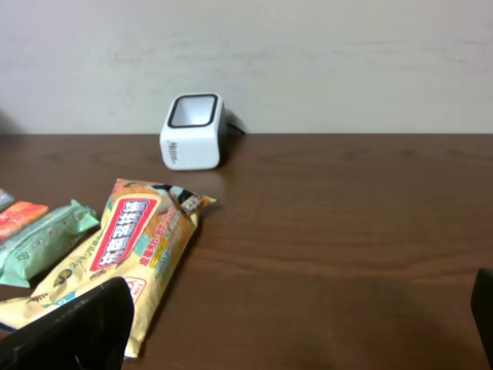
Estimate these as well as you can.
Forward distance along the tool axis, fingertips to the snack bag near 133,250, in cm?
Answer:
17.7 cm.
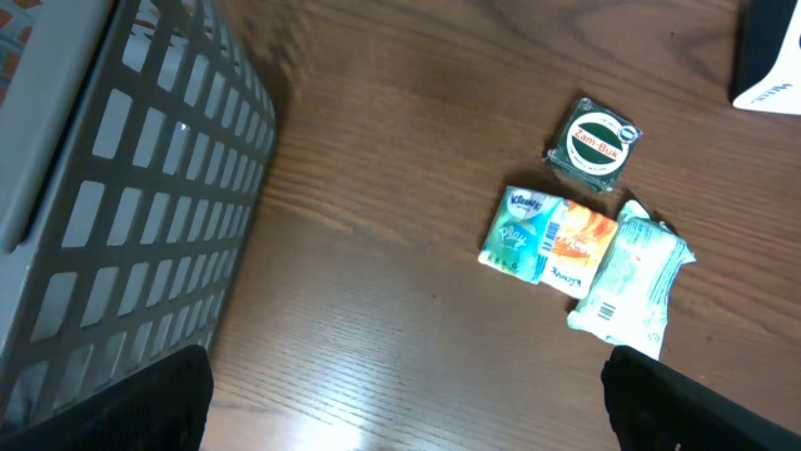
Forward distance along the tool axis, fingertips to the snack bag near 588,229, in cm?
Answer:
24.3 cm.
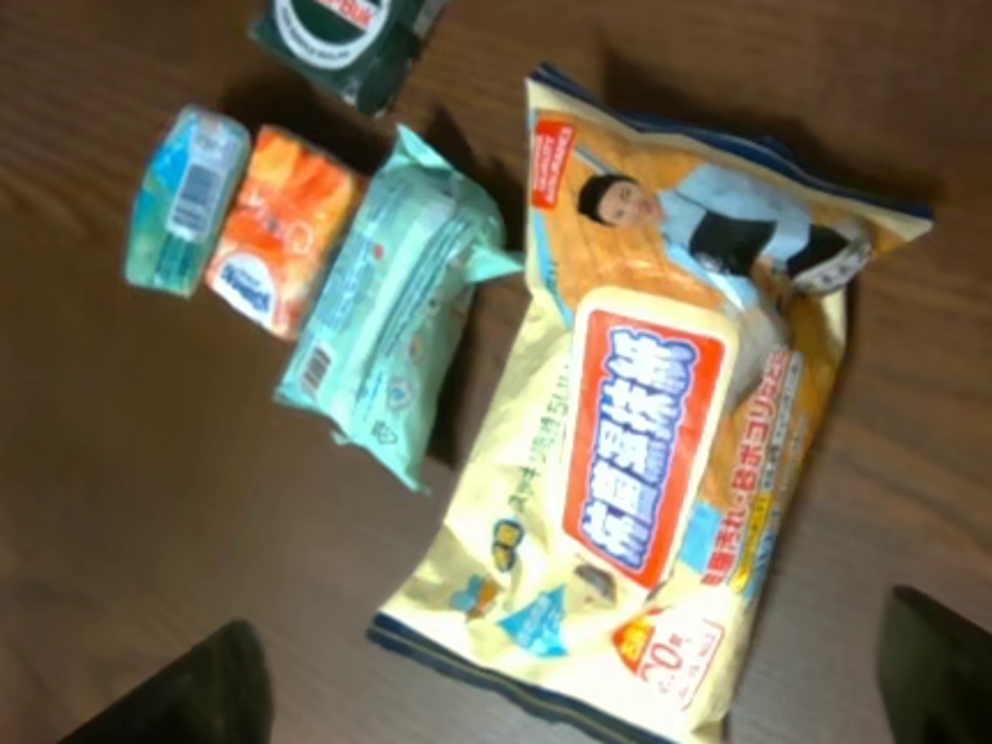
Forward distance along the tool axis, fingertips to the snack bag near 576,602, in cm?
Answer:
13.0 cm.
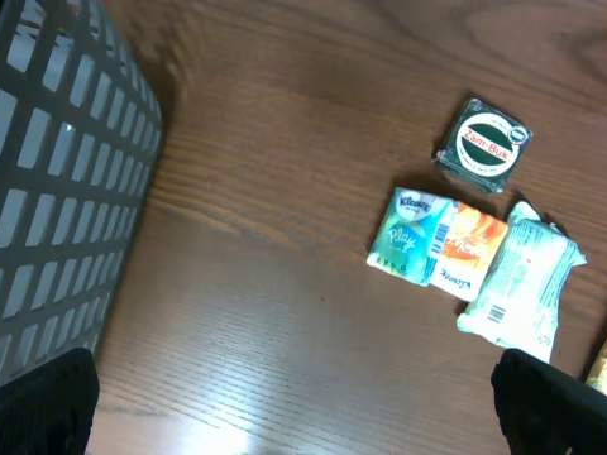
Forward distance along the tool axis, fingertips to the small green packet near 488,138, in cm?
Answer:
28.5 cm.
